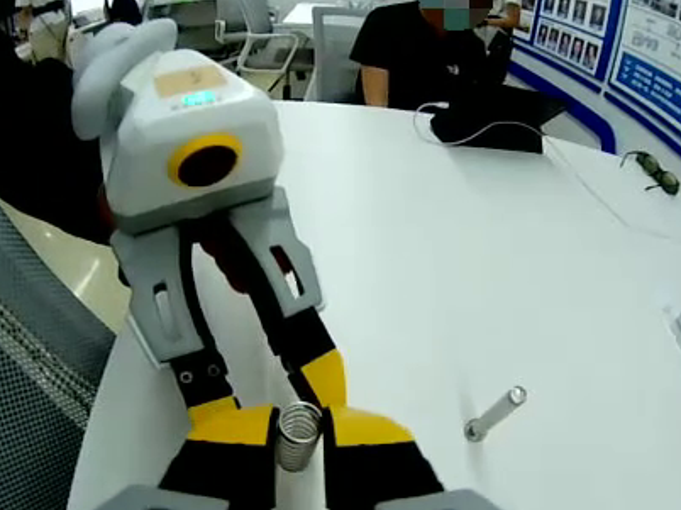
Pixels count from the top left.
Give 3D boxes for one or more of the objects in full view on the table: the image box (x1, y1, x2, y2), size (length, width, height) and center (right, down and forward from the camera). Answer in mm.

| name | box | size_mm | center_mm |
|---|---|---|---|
| silver metal bolt | [464, 386, 527, 442] | [13, 10, 59] | [93, 99, 187] |

